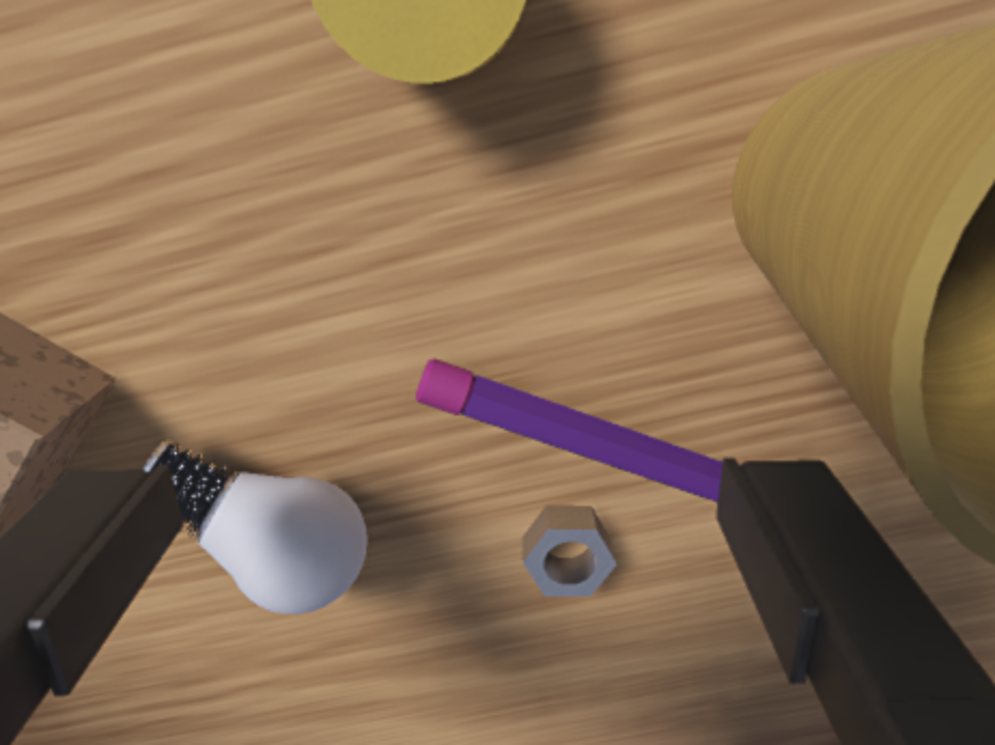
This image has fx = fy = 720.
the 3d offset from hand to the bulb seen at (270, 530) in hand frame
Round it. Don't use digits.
left by four centimetres, then down by three centimetres, then forward by three centimetres
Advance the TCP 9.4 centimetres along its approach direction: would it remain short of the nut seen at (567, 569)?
no
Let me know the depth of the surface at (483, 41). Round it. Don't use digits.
eleven centimetres
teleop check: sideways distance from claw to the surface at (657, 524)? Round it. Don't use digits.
right by five centimetres
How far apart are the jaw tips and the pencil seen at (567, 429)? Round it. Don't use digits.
five centimetres
